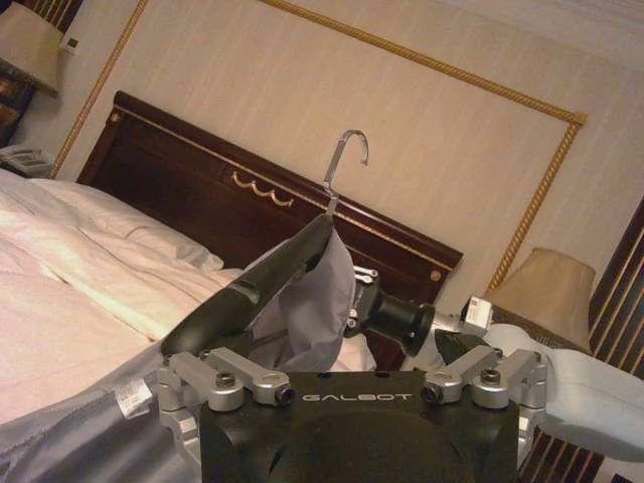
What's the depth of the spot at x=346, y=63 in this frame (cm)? 199.1 cm
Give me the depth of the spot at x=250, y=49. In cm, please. 208.6 cm
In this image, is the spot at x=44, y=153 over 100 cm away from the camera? Yes
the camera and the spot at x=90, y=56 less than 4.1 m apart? Yes
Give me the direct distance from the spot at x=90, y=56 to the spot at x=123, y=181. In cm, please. 81.3 cm
